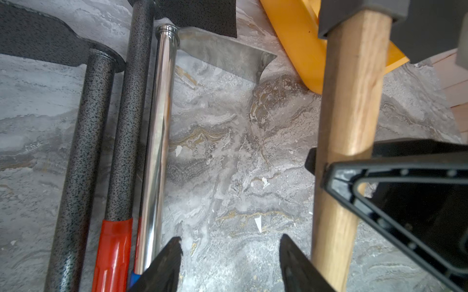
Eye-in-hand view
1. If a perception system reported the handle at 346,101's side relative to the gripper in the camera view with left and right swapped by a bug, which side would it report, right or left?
left
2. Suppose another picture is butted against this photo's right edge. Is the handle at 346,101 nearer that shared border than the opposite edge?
yes
